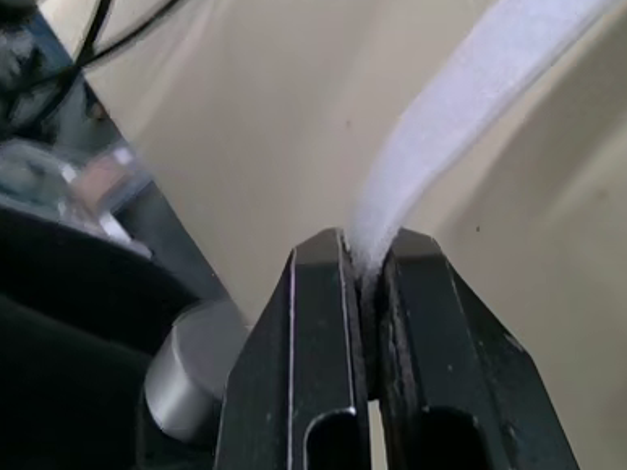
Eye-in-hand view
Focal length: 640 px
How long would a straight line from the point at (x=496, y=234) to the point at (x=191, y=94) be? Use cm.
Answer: About 15.1 cm.
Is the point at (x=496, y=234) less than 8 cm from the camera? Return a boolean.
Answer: False
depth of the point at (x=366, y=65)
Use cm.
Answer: Around 18.2 cm.
